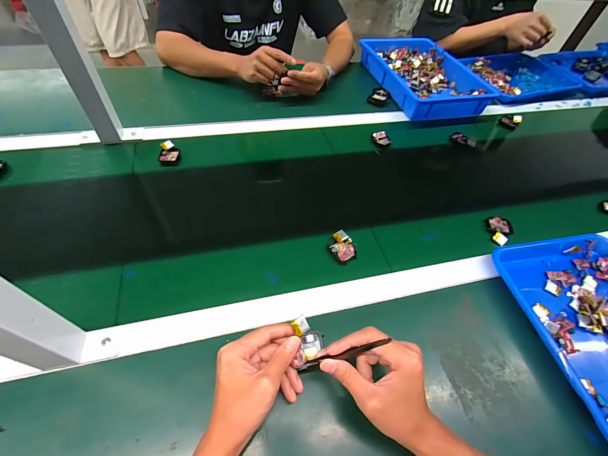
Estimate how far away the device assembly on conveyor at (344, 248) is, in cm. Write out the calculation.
Opposite edges: (334, 233), (349, 261)
Real span ≈ 5.3 cm
Span in pixels = √((349 - 334)² + (261 - 233)²) = 32 px
Focal length ≈ 290 px
Distance from the camera = focal length · real span / span in pixels = 290 · 5.3 / 32 = 48.0 cm
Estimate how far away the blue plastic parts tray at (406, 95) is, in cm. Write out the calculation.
Opposite edges: (369, 38), (467, 117)
Real span ≈ 36.3 cm
Span in pixels = √((467 - 369)² + (117 - 38)²) = 126 px
Distance from the camera = focal length · real span / span in pixels = 290 · 36.3 / 126 = 83.5 cm
